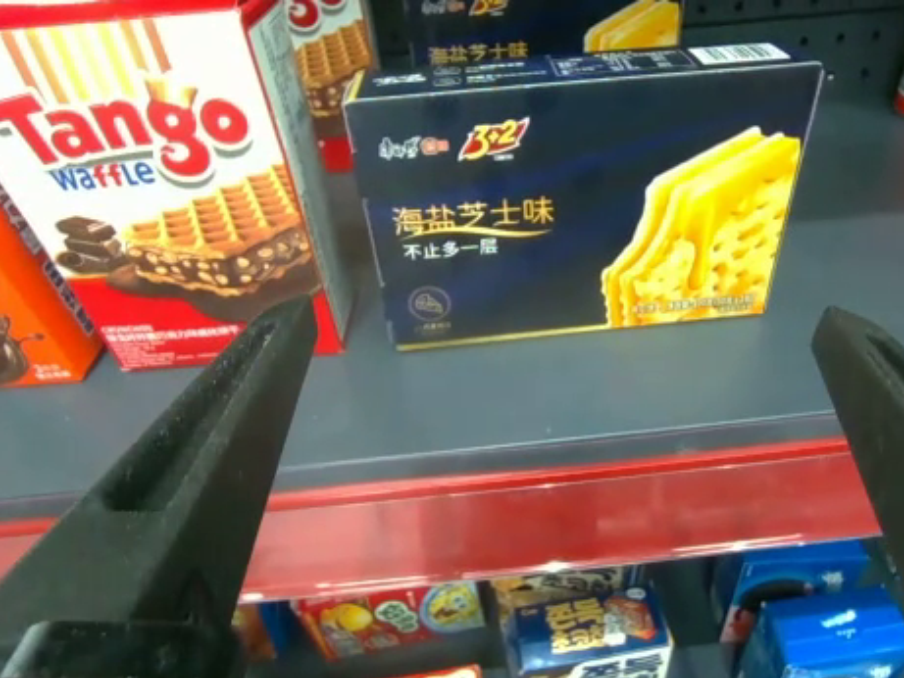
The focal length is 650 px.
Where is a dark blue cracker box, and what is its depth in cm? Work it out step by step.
Pixel: (459, 30)
Endpoints: (406, 33), (679, 33)
Size in pixels = 679 - 406 = 273 px
Physical size ≈ 15.5 cm
Distance from the camera = focal length × physical size / size in pixels = 650 × 15.5 / 273 = 36.9 cm
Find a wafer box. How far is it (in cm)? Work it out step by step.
Pixel: (577, 179)
Endpoints: (367, 213), (796, 172)
Size in pixels = √((796 - 367)² + (213 - 172)²) = 431 px
Physical size ≈ 14.7 cm
Distance from the camera = focal length × physical size / size in pixels = 650 × 14.7 / 431 = 22.2 cm
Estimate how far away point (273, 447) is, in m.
0.11
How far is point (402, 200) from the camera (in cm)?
21.8
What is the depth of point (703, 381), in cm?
23.0
